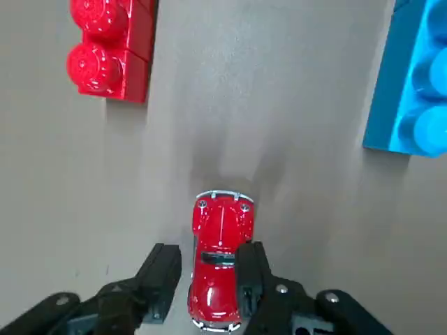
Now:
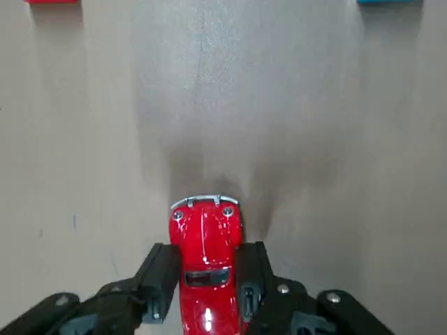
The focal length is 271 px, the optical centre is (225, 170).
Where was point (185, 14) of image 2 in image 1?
[228, 131]
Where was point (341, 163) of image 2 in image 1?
[329, 261]
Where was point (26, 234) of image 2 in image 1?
[65, 274]
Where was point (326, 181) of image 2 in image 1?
[316, 272]
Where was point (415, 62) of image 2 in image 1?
[397, 197]
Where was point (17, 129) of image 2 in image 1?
[74, 191]
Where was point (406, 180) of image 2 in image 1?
[377, 281]
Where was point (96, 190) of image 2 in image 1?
[131, 249]
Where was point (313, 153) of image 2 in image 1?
[310, 250]
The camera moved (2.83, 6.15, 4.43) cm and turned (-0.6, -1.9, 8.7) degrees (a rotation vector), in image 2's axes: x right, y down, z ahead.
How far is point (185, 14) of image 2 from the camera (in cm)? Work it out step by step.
Match in image 1: (228, 131)
Lens distortion: small
Corrected for the turn = (228, 131) rotated by (0.6, 1.9, -8.7) degrees = (231, 127)
Shift in y = 127 - 14 = 113 px
Pixels from centre = 127 - 170 = -43 px
Depth = (focal length · move down - pixels from centre · move ahead) / shift = (271 · 6.15 - (-43) · 4.43) / 113 = (1666.65 - (-190.49)) / 113 = 1857.14 / 113 = 16.4 cm
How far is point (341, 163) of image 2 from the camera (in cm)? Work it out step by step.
Match in image 1: (329, 261)
Lens distortion: small
Corrected for the turn = (329, 261) rotated by (0.6, 1.9, -8.7) degrees = (352, 242)
Shift in y = 242 - 163 = 79 px
Pixels from centre = 242 - 170 = 72 px
Depth = (focal length · move down - pixels from centre · move ahead) / shift = (271 · 6.15 - 72 · 4.43) / 79 = (1666.65 - 318.96) / 79 = 1347.69 / 79 = 17.1 cm
